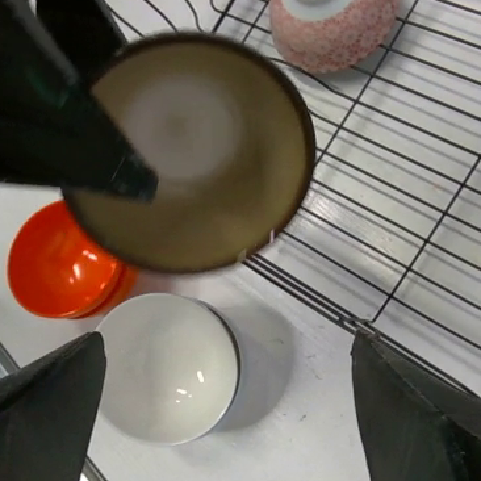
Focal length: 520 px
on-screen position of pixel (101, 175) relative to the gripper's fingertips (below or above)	above
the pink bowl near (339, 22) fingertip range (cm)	36.3
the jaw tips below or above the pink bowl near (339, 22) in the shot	below
